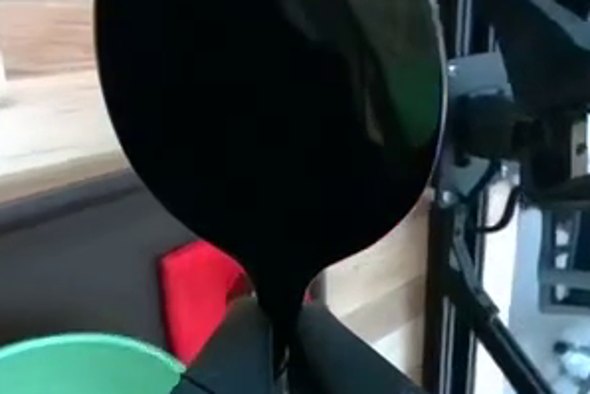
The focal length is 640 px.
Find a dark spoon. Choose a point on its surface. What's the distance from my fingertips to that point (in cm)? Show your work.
Where the fingertips would meet: at (289, 336), depth ≈ 11.0 cm
Dark spoon: at (272, 58), depth ≈ 8.9 cm
Forward = object depth - fingertip depth = 8.9 - 11.0 = -2.1 cm
Right of the fingertips ≈ -0.4 cm
Down from the fingertips ≈ -4.2 cm
Total distance = sqrt(forward^2 + right^2 + down^2) = sqrt((-2.1)^2 + (-0.4)^2 + (-4.2)^2) = 4.7 cm
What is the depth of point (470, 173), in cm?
57.6
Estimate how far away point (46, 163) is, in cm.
32.9
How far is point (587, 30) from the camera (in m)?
0.302
